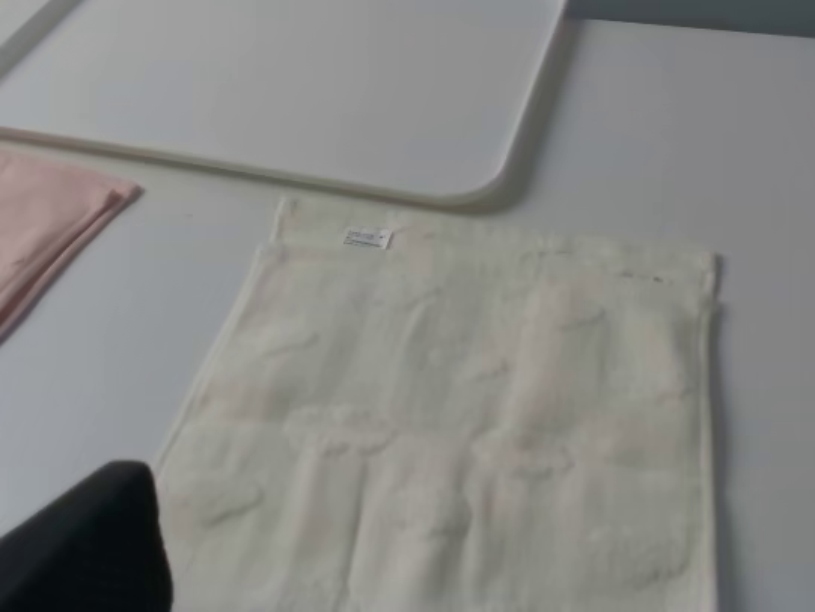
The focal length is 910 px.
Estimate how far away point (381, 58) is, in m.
0.60
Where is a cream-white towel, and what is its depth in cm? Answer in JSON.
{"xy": [454, 419], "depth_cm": 40.9}
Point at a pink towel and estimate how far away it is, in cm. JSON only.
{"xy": [54, 205], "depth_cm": 51.6}
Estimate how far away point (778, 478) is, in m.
0.39
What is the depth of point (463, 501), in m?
0.38
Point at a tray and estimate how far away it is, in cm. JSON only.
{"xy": [356, 68], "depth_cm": 59.9}
